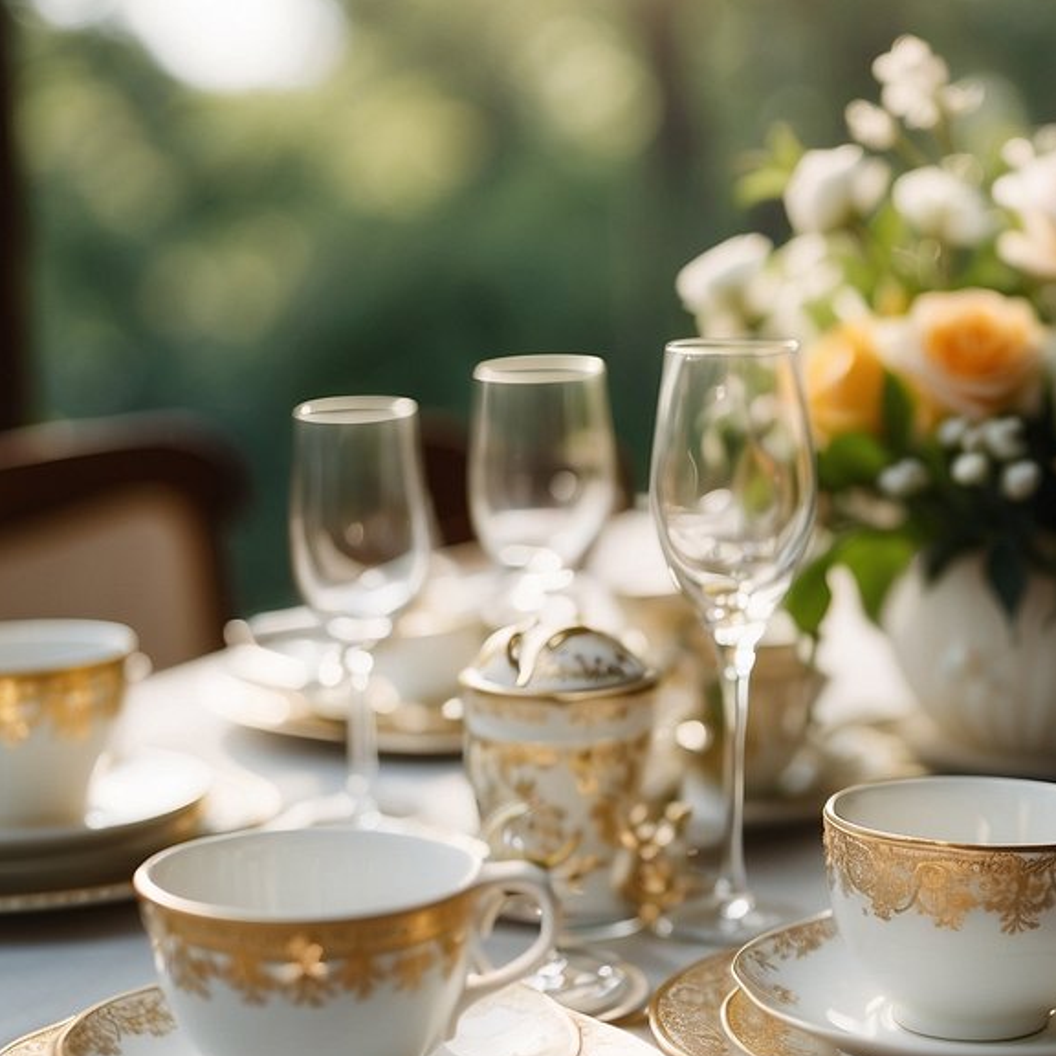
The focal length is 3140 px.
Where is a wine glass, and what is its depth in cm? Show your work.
Location: (730, 547)
Edge pixels: (730, 943), (736, 341)
Apparent span = √((736 − 730)² + (943 − 341)²) = 602 px
Physical span ≈ 22.3 cm
Distance = focal length × physical span / apparent span = 3140 × 22.3 / 602 = 116.3 cm
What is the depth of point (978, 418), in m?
1.363
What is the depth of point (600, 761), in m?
1.191
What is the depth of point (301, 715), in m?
1.524
